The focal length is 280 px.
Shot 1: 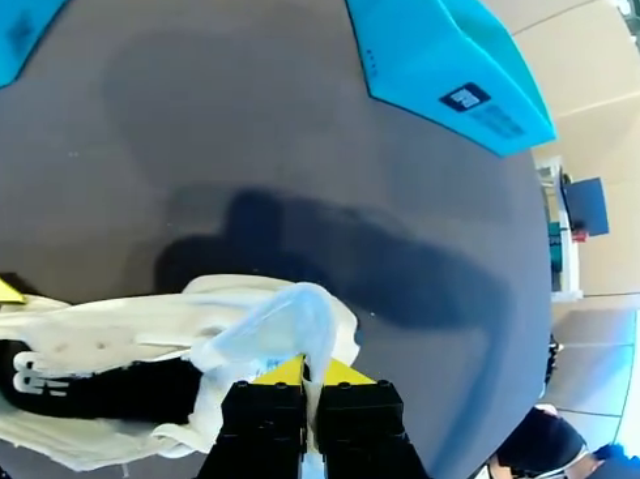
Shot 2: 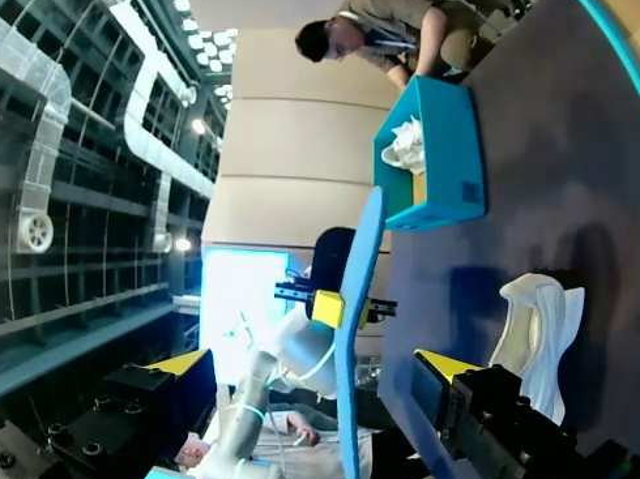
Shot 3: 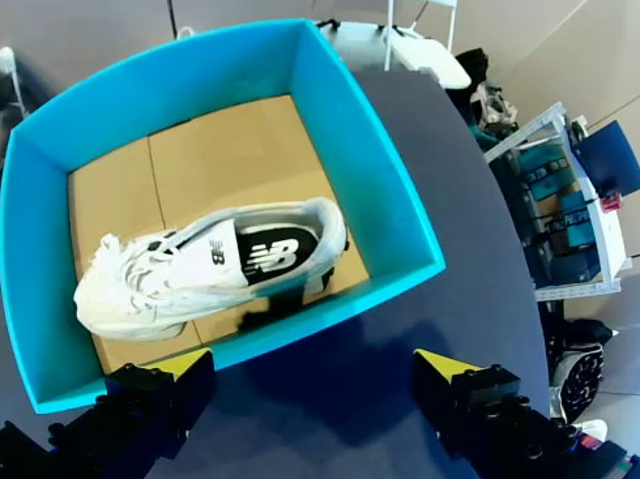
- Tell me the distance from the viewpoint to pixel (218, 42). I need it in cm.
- 22.4 cm.
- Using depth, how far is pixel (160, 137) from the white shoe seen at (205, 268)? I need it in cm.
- 23.5 cm.
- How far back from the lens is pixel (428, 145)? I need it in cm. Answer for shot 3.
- 40.7 cm.
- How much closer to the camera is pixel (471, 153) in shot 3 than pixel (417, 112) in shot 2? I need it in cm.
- 18.4 cm.
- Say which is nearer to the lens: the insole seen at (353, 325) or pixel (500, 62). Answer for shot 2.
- The insole seen at (353, 325).
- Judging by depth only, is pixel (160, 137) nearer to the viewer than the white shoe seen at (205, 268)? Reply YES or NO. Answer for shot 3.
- NO.
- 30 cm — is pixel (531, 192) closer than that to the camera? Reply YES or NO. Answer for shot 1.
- NO.
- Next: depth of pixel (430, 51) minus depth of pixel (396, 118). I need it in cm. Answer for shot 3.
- 64.3 cm.
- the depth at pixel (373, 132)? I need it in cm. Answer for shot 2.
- 244.0 cm.
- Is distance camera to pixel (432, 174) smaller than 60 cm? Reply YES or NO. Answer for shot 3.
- YES.
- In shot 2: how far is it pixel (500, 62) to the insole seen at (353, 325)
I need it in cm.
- 56.8 cm.
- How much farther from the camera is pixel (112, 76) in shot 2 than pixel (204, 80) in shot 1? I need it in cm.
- 306.3 cm.
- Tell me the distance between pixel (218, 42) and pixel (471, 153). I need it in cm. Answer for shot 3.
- 43.3 cm.
